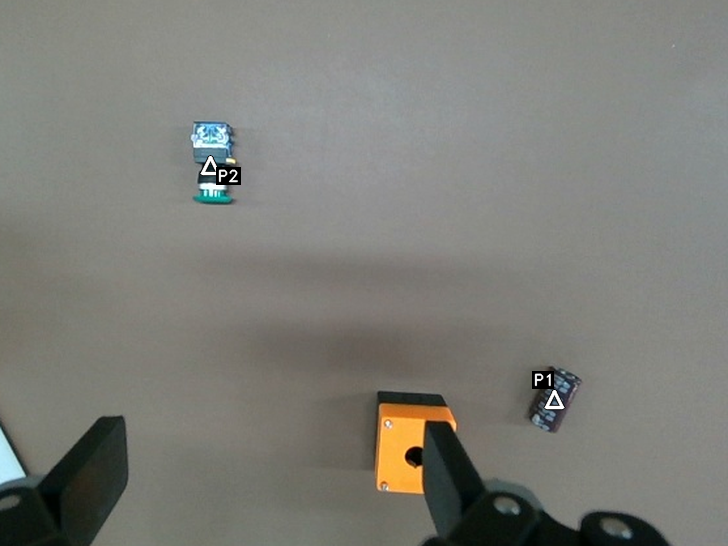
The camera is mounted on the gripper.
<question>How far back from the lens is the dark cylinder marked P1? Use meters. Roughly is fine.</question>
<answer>About 0.51 m.</answer>
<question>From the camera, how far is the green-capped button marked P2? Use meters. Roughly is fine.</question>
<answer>About 0.50 m.</answer>
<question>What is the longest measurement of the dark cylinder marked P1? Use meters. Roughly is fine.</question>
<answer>About 0.06 m.</answer>
